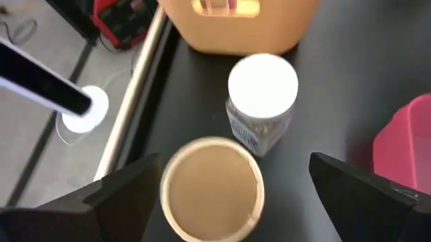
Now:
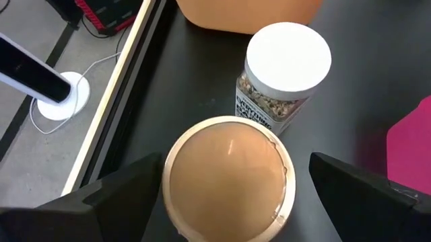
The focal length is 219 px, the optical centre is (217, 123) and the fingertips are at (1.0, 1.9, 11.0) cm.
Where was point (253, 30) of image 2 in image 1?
[246, 52]
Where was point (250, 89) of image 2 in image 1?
[236, 111]
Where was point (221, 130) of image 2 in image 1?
[207, 153]
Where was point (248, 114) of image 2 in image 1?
[239, 131]
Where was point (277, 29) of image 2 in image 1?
[253, 62]
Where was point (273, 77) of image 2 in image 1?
[249, 105]
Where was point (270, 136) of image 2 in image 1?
[246, 157]
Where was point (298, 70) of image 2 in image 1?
[269, 98]
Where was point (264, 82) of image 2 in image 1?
[242, 109]
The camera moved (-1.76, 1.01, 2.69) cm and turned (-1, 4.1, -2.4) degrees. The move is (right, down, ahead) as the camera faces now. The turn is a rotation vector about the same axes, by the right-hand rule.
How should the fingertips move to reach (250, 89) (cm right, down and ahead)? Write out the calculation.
In image 1: (236, 111)
Lens distortion: small
With the camera's turn undone = (236, 111) rotated by (1, -4.1, 2.4) degrees = (221, 108)
Shift in x = 221 - 250 = -29 px
Pixels from centre = 221 - 217 = 4 px
Depth = (focal length * move right - pixels from centre * move ahead) / shift = (219 * (-1.76) - 4 * 2.69) / (-29) = (-385.44 - 10.76) / (-29) = -396.2 / (-29) = 13.7 cm
Right of the camera = (x - centre x) * depth / focal length = (250 - 217) * 13.7 / 219 = 2.1 cm
Down from the camera = (y - centre y) * depth / focal length = (89 - 123) * 13.7 / 219 = -2.1 cm
Offset = (right, down, depth) - fingertips = (2.1, -2.1, 13.7) - (1.0, 1.9, 11.0) = (1.1, -4.0, 2.7) cm
Between the fingers? no
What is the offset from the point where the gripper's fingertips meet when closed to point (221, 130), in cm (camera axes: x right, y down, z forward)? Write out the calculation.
In image 1: (207, 153)
Lens distortion: small
With the camera's turn undone = (207, 153) rotated by (1, -4.1, 2.4) degrees = (190, 149)
Shift in x = 190 - 221 = -31 px
Pixels from centre = 190 - 217 = -27 px
Depth = (focal length * move right - pixels from centre * move ahead) / shift = (219 * (-1.76) - (-27) * 2.69) / (-31) = (-385.44 - (-72.63)) / (-31) = -312.81 / (-31) = 10.1 cm
Right of the camera = (x - centre x) * depth / focal length = (221 - 217) * 10.1 / 219 = 0.2 cm
Down from the camera = (y - centre y) * depth / focal length = (130 - 123) * 10.1 / 219 = 0.3 cm
Offset = (right, down, depth) - fingertips = (0.2, 0.3, 10.1) - (1.0, 1.9, 11.0) = (-0.8, -1.6, -0.9) cm
Between the fingers? maybe
